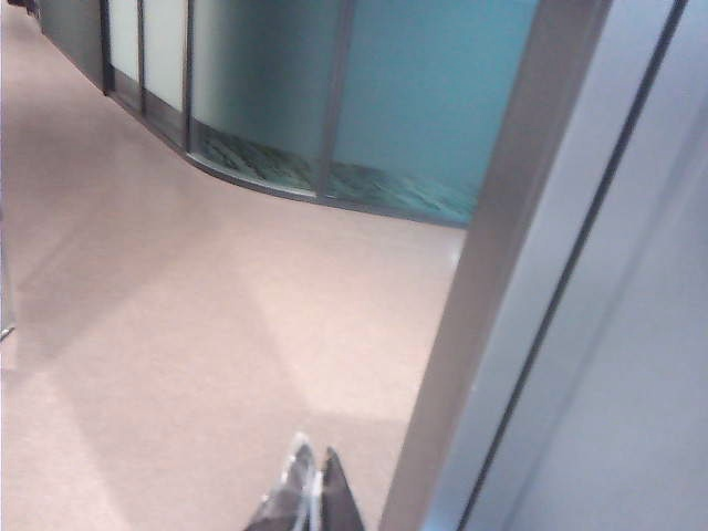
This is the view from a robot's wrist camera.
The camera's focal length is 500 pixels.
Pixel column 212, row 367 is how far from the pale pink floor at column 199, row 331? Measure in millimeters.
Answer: 175 millimeters
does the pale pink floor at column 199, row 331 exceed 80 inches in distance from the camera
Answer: Nope.
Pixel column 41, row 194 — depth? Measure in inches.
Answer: That's 83 inches.
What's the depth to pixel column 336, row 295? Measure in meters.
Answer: Around 1.84 meters.
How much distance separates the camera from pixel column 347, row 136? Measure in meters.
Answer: Roughly 2.44 meters.
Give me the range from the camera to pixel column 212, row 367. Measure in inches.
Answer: It's roughly 54 inches from the lens.
